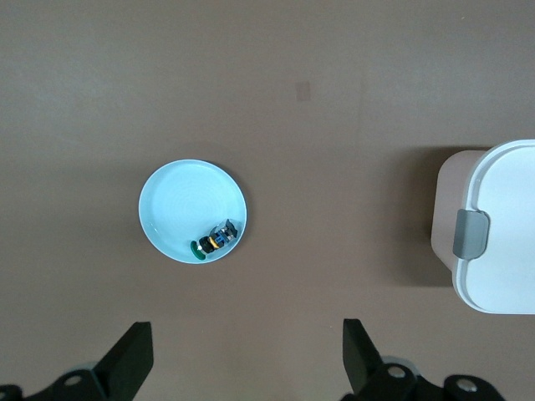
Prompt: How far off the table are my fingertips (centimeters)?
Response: 40 cm

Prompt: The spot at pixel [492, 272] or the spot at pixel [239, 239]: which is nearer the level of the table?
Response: the spot at pixel [239, 239]

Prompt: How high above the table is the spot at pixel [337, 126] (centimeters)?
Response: 0 cm

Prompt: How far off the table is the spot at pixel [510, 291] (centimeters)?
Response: 17 cm

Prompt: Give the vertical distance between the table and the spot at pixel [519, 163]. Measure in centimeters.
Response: 17 cm

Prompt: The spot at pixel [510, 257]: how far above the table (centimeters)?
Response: 17 cm

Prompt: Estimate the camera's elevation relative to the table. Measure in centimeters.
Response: 55 cm

